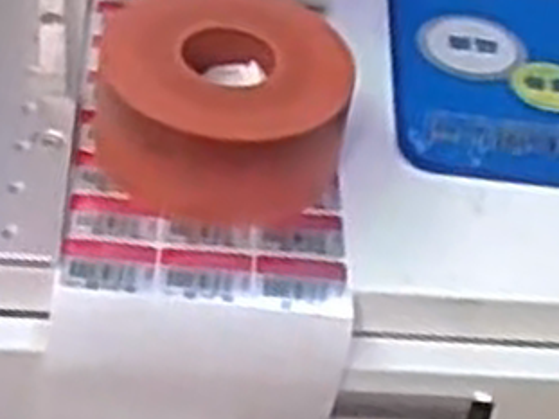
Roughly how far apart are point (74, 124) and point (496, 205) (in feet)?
0.57

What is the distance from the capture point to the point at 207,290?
0.51 meters

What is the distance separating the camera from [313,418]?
0.54 m

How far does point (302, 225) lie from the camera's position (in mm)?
543

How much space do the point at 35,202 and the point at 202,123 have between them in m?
0.07

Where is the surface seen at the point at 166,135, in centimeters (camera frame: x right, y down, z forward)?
(-4.1, -2.7, 50.7)

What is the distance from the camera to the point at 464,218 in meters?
0.56

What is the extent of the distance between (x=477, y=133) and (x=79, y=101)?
0.551ft

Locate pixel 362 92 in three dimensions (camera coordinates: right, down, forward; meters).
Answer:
(0.035, -0.050, 0.603)

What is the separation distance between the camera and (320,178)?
55.6 cm

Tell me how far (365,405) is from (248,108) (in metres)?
0.12

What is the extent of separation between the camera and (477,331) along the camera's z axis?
1.760 ft

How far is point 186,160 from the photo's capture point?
513 millimetres

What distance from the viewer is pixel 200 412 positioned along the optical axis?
0.53 m

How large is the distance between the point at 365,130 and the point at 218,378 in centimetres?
13.1

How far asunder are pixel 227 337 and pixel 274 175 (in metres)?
0.07

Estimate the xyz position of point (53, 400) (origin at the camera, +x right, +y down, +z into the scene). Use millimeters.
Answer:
(-85, 71, 519)

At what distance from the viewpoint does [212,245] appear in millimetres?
526
